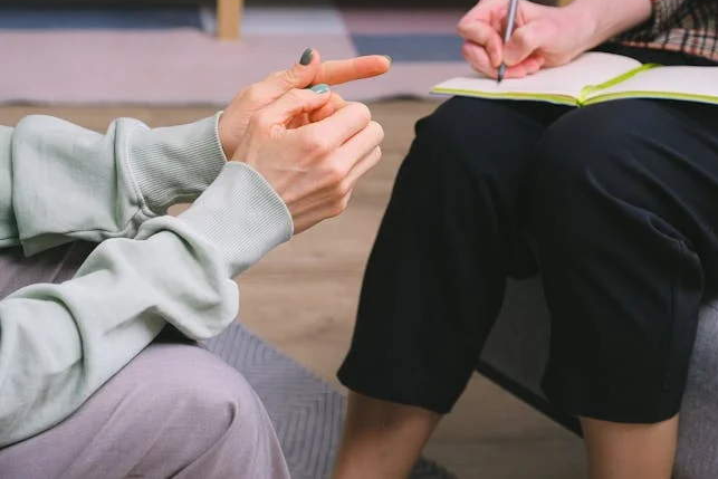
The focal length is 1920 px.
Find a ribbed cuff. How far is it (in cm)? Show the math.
Location: (240, 217)
Edges: (212, 183), (269, 250)
Size in the image = sqrt((269 - 212)^2 + (250 - 183)^2) = 88 px
Real size: about 6.2 cm
Distance from the camera = focal length * real size / size in the image = 1920 * 6.2 / 88 = 135.3 cm
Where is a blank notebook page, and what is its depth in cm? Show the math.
Location: (552, 77)
Edges: (438, 86), (639, 64)
Size in the image = sqrt((639 - 438)^2 + (86 - 64)^2) = 202 px
Real size: about 18.2 cm
Distance from the camera = focal length * real size / size in the image = 1920 * 18.2 / 202 = 173.0 cm
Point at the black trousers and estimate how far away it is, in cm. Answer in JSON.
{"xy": [603, 232], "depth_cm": 159.0}
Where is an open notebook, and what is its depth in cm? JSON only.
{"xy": [620, 83], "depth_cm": 171.4}
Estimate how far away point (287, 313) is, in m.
2.184
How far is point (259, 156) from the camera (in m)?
1.377
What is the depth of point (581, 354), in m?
1.611
